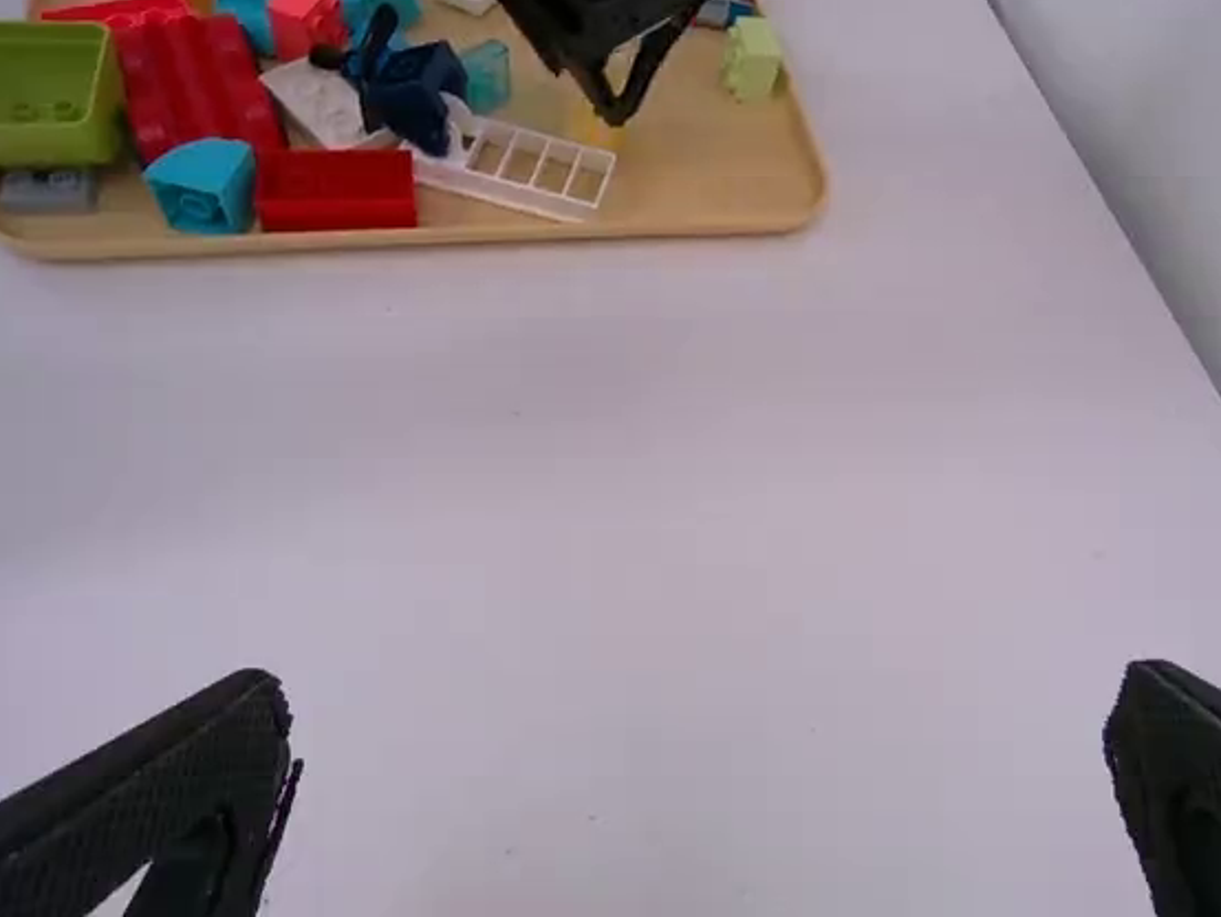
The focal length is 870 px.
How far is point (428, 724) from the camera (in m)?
0.288
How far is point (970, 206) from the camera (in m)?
0.476
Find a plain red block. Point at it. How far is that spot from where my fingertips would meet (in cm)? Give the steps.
Where the fingertips would meet: at (705, 715), depth ≈ 9.5 cm
Plain red block: at (336, 190), depth ≈ 36.8 cm
Ahead = object depth − fingertip depth = 36.8 − 9.5 = 27.3 cm
Right of the fingertips ≈ -15.6 cm
Down from the fingertips ≈ -12.4 cm
Total distance = √(ahead² + right² + down²) = √(27.3² + (-15.6)² + (-12.4)²) = 33.8 cm
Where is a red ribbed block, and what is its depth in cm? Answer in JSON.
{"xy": [197, 87], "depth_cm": 38.1}
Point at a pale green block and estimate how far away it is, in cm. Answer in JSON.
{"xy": [752, 58], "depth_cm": 46.2}
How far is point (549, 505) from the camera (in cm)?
33.7
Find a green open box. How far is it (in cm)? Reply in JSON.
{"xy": [56, 93], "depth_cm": 36.6}
